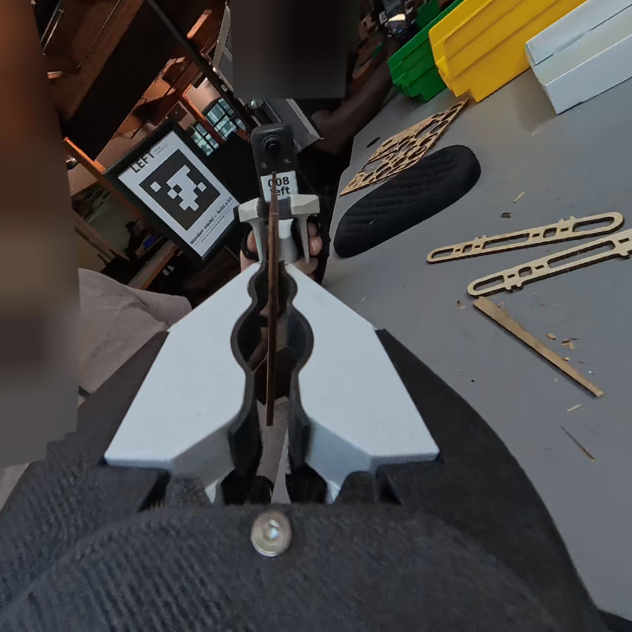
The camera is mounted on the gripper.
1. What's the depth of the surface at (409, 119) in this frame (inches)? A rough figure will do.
~28 in.
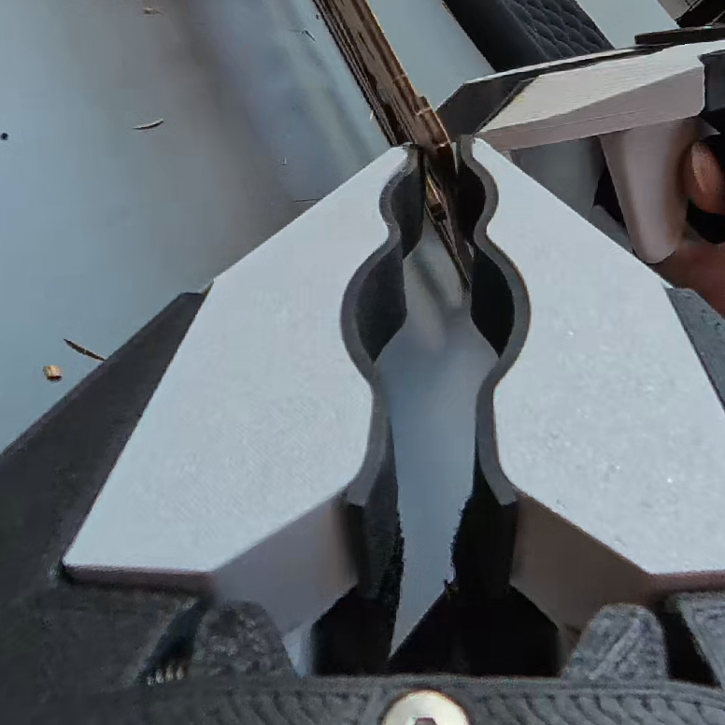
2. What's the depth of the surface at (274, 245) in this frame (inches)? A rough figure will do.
~4 in.
